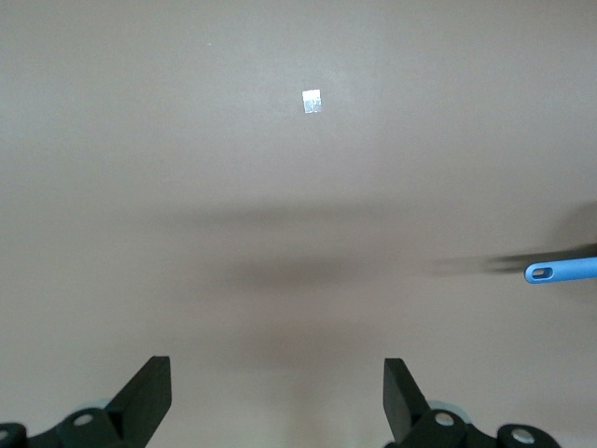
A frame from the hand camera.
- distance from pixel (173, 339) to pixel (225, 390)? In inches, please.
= 5.1
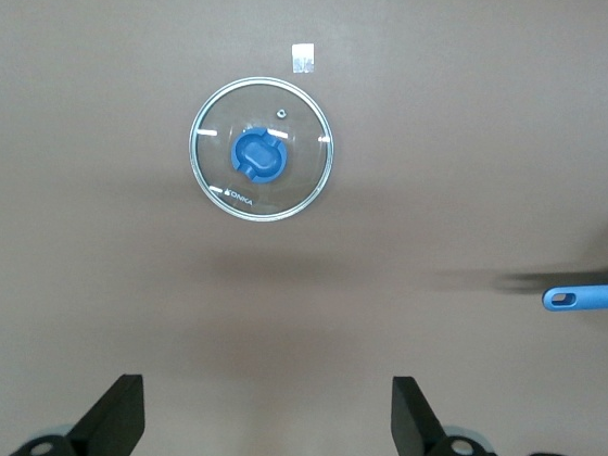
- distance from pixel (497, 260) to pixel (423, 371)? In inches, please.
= 7.4
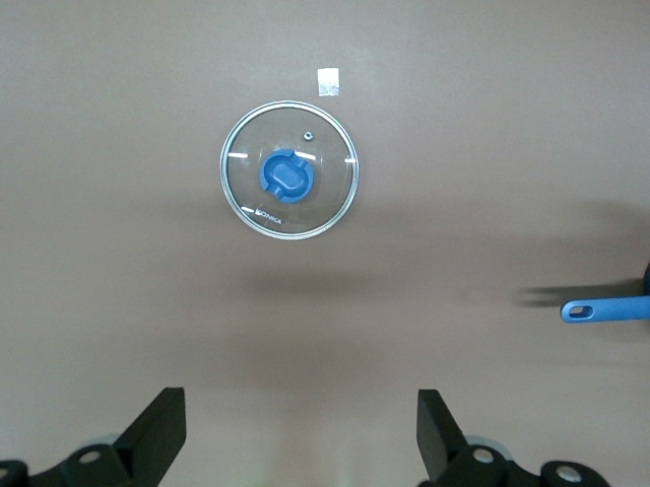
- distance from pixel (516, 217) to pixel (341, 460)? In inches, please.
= 17.8
